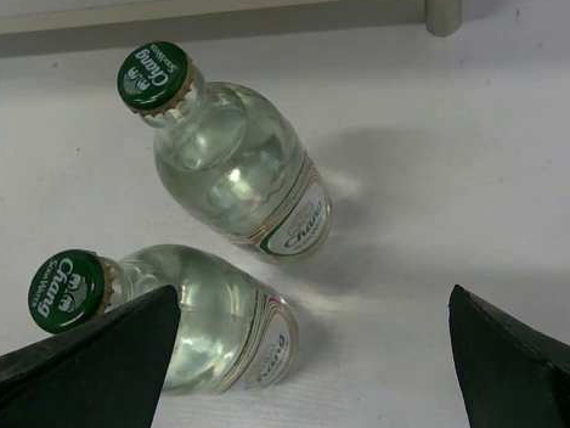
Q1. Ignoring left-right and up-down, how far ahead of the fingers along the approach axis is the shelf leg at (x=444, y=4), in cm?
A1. The along-axis distance from the fingertips to the shelf leg at (x=444, y=4) works out to 23.4 centimeters.

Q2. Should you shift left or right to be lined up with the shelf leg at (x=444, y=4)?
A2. To center on the shelf leg at (x=444, y=4), the arm must translate right.

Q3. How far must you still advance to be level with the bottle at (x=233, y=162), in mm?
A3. The forward offset of the bottle at (x=233, y=162) from the gripper's fingertips along the tool axis is 67 millimeters.

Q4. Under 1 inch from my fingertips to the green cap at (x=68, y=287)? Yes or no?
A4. no

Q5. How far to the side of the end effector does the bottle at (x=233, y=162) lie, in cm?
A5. The lateral shift required before the jaws line up with the bottle at (x=233, y=162) is 3.4 centimeters left.

